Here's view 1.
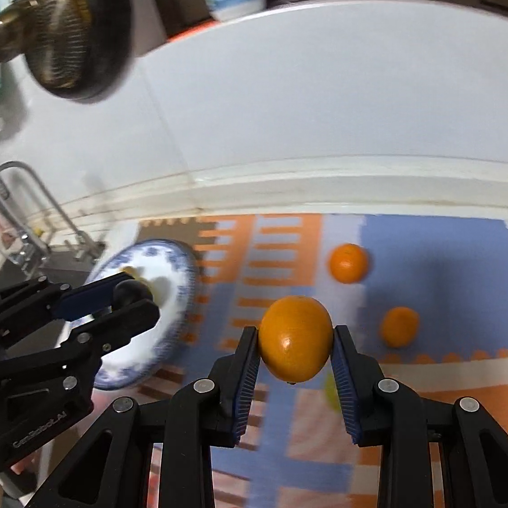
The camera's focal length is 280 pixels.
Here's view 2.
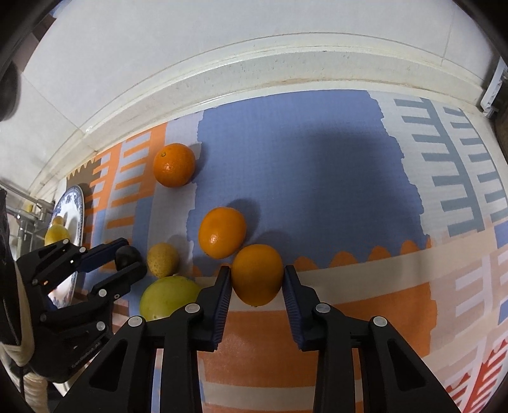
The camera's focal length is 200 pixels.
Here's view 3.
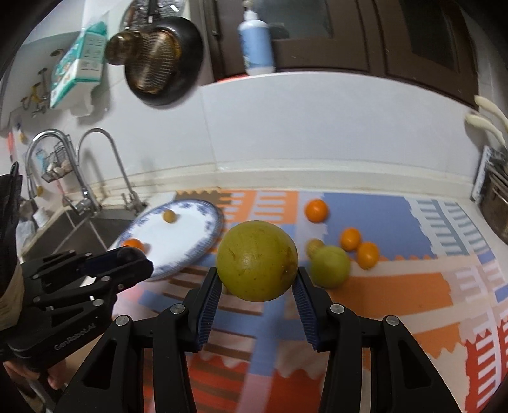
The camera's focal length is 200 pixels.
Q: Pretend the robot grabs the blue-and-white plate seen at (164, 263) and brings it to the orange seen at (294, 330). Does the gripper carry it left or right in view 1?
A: Right.
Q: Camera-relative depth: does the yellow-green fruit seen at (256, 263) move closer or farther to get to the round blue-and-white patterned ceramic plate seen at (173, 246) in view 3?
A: Farther.
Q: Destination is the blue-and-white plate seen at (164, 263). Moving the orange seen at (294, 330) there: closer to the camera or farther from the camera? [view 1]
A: Farther.
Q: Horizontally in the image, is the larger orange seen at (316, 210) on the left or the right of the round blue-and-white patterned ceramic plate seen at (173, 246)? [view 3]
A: Right.
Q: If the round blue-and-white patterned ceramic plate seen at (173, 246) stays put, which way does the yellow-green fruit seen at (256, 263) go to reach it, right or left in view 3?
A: Left.
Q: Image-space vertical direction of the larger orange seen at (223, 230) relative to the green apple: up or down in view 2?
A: Up.
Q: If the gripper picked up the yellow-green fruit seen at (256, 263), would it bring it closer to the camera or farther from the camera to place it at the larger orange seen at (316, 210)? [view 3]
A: Farther.
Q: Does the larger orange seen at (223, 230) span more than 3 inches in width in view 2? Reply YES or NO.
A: NO.
